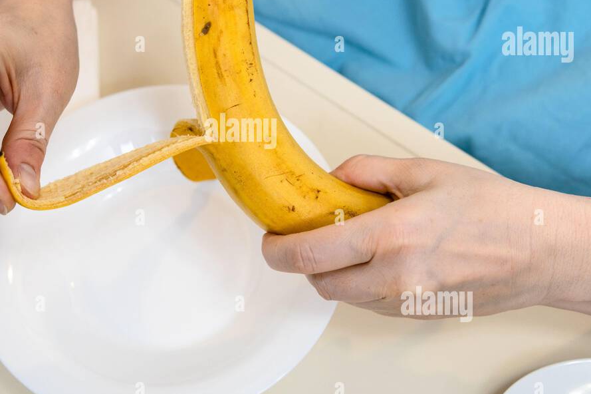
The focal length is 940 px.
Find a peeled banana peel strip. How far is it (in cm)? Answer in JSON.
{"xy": [96, 172], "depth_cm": 54.3}
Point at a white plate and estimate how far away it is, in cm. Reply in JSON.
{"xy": [139, 282], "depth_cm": 61.9}
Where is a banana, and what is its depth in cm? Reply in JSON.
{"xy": [223, 115], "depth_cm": 56.0}
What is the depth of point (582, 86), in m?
0.669
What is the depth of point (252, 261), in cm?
63.2
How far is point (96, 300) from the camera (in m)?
0.612
